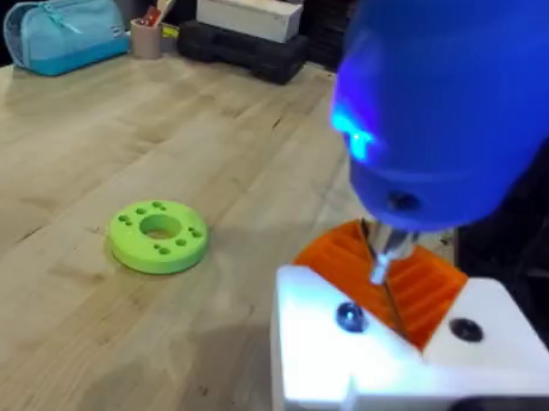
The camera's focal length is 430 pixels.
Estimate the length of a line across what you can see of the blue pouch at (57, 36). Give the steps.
Real size ≈ 20.9 cm
Edge pixels: (6, 43), (124, 28)
Size in pixels = sqrt((124 - 6)^2 + (43 - 28)^2) = 119 px
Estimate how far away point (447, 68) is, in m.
0.071
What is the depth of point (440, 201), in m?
0.089
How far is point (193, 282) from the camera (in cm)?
38.1
